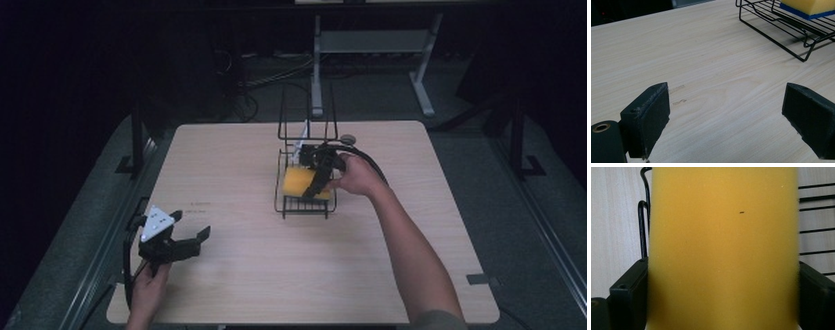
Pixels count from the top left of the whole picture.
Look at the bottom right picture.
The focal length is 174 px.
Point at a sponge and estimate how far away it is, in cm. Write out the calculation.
Position in the image: (723, 253)
Endpoints: (649, 253), (797, 253)
Span in pixels = 797 - 649 = 148 px
True span ≈ 6.9 cm
Distance = focal length × true span / span in pixels = 174 × 6.9 / 148 = 8.1 cm
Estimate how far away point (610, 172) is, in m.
0.18
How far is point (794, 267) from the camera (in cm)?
8.0
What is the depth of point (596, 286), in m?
0.18
